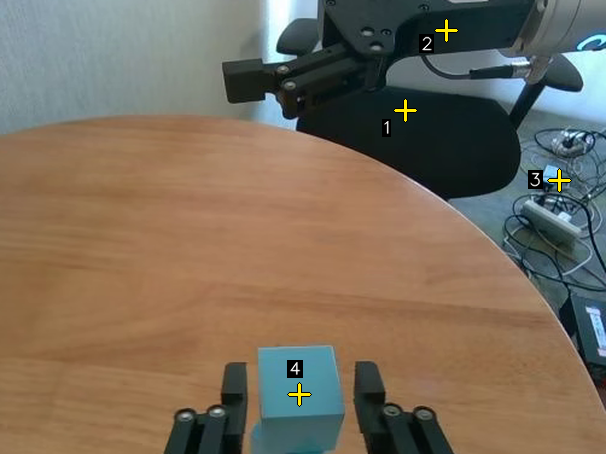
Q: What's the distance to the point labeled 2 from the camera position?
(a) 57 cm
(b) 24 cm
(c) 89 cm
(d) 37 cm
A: b
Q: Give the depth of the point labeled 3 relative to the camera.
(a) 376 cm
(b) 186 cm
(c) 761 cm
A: b
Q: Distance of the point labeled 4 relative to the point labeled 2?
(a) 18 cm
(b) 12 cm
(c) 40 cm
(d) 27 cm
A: a
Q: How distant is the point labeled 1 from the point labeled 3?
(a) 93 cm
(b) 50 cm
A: a
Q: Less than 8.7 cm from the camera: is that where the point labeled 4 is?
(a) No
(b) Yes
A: a
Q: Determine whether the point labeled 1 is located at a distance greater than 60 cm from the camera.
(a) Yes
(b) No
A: a
